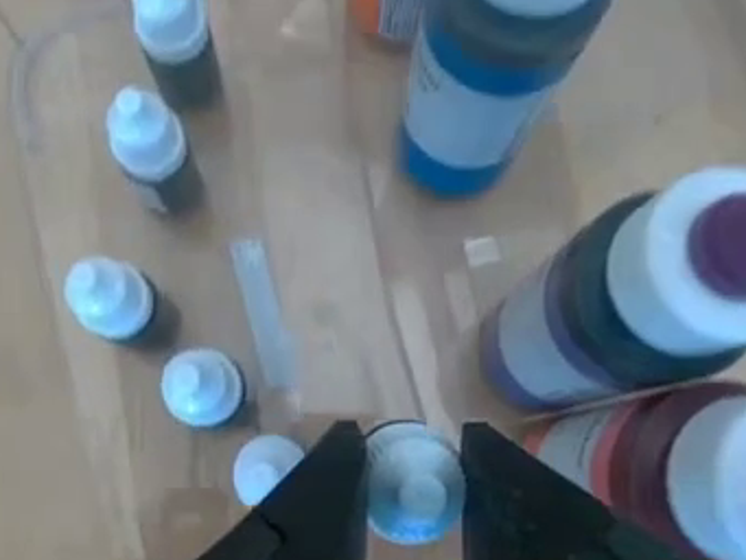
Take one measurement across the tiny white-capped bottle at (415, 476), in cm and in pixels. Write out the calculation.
Actual size ≈ 1.7 cm
Opposite edges: (415, 423), (415, 543)
Size in pixels = 543 - 423 = 120 px
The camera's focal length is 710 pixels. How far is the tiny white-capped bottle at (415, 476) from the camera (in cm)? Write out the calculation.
Distance = focal length * actual size / size in pixels = 710 * 1.7 / 120 = 10.1 cm
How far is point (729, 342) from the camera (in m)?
0.105
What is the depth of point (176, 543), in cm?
18.2
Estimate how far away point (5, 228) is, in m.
0.196
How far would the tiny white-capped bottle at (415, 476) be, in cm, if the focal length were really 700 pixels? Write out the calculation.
Distance = focal length * actual size / size in pixels = 700 * 1.7 / 120 = 9.9 cm
